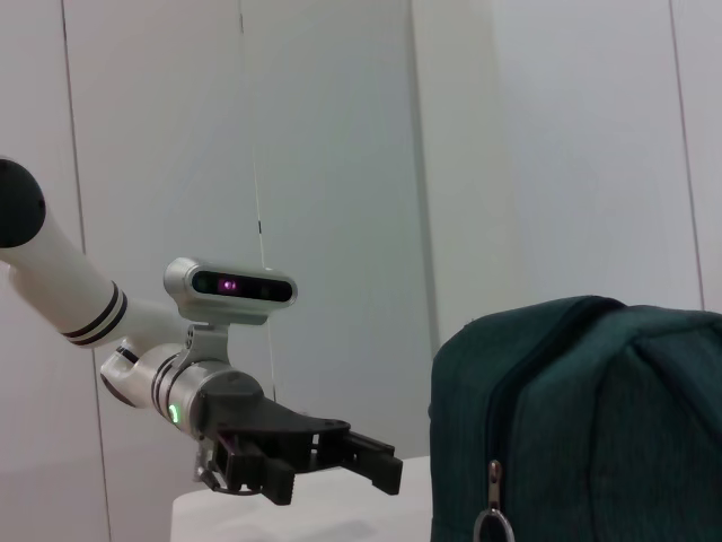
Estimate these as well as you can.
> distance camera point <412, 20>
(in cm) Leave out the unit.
141.2
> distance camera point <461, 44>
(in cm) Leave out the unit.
118.8
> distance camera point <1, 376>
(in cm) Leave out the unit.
140.8
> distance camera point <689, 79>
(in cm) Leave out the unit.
72.6
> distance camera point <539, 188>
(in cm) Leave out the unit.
100.8
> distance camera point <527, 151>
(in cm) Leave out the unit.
102.8
